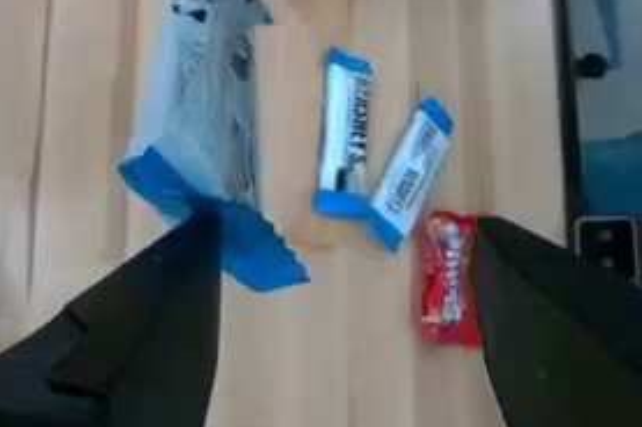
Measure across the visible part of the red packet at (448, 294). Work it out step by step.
Physical size ~ 7.7 cm
Edges: (445, 211), (450, 344)
Size in pixels = sqrt((450 - 445)**2 + (344 - 211)**2) = 133 px
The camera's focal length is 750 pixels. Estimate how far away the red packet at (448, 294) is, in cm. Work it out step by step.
Distance from the camera = focal length * physical size / size in pixels = 750 * 7.7 / 133 = 43.4 cm
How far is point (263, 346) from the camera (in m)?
0.39
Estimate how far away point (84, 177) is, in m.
0.35
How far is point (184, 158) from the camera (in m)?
0.11
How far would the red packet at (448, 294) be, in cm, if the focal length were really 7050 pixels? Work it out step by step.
Distance from the camera = focal length * physical size / size in pixels = 7050 * 7.7 / 133 = 408.2 cm
